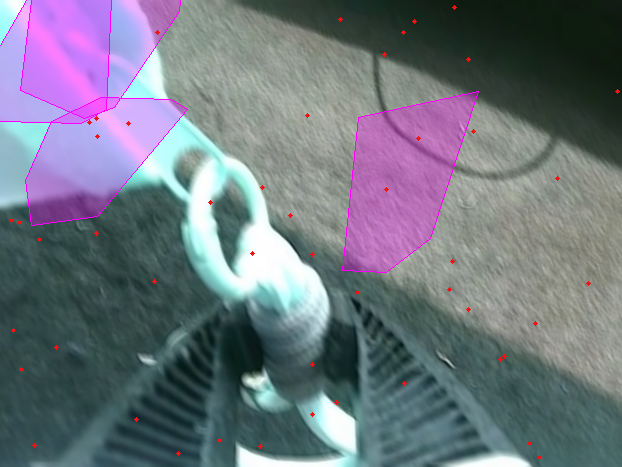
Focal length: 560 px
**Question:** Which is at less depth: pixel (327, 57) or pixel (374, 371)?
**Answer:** pixel (374, 371)

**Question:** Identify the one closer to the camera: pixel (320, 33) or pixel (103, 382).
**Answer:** pixel (103, 382)

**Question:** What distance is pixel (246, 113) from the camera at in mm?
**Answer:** 188 mm

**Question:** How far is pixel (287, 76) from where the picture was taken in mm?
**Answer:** 195 mm

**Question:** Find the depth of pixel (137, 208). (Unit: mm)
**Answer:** 173 mm

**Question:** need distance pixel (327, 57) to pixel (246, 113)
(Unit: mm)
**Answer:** 38 mm

